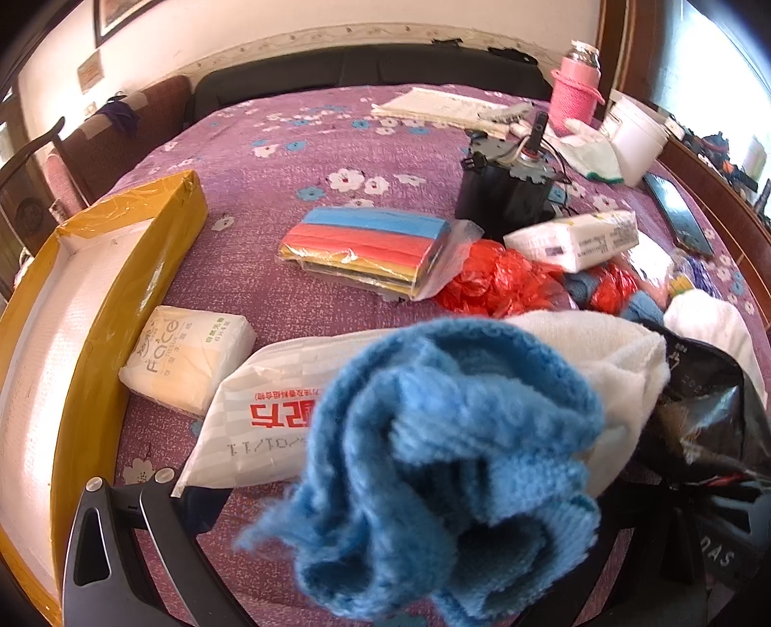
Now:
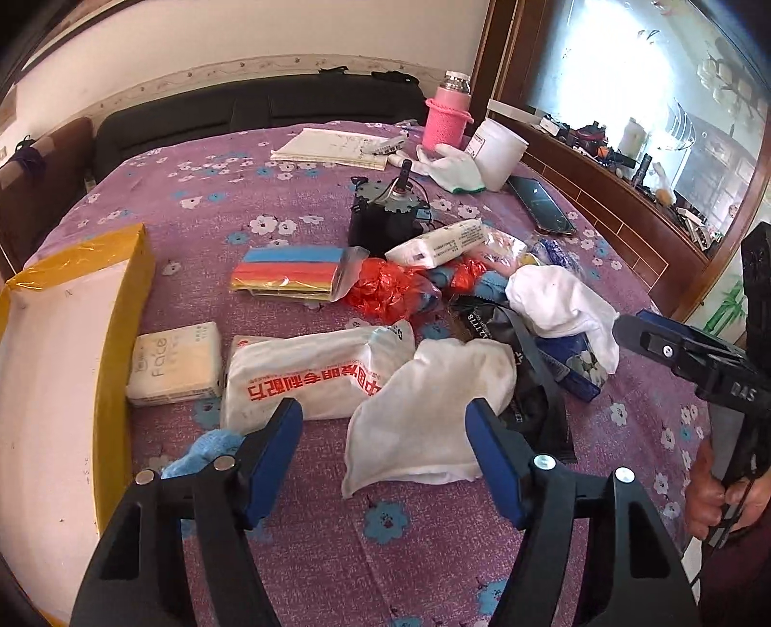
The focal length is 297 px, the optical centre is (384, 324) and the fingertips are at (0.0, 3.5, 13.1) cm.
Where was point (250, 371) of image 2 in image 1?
[263, 379]
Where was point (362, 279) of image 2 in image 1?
[467, 271]
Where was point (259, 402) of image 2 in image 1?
[265, 430]
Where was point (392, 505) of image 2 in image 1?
[415, 618]
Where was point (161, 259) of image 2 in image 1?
[215, 212]
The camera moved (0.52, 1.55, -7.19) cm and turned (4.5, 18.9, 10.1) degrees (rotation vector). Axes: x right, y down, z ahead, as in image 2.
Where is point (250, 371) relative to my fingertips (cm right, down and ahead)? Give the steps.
In image 1: (263, 379)
Lens distortion: small
With the camera's turn undone = (263, 379) rotated by (-4.5, -18.9, -10.1) degrees = (139, 455)
Disparity in x = 139 - 250 = -111 px
Pixels from centre = 139 - 384 = -245 px
Depth = (focal length * move right - pixels from centre * move ahead) / disparity = (297 * 0.52 - (-245) * (-7.19)) / (-111) = (154.44 - 1761.55) / (-111) = -1607.11 / (-111) = 14.5 cm
Right of the camera: about -7.1 cm
Down from the camera: about 2.5 cm
From the fingertips = (right, down, depth) - fingertips = (-7.1, 2.5, 14.5) - (0.0, 3.5, 13.1) = (-7.1, -1.0, 1.4) cm
Between the fingers? no
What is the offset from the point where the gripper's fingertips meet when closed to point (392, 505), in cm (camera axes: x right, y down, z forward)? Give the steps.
In image 1: (415, 618)
Lens distortion: too large to triangulate
Estimated depth: about 13.2 cm
Right of the camera: about 0.4 cm
Down from the camera: about 9.3 cm
From the fingertips = (right, down, depth) - fingertips = (0.4, 9.3, 13.2) - (0.0, 3.5, 13.1) = (0.4, 5.8, 0.1) cm
Between the fingers? no
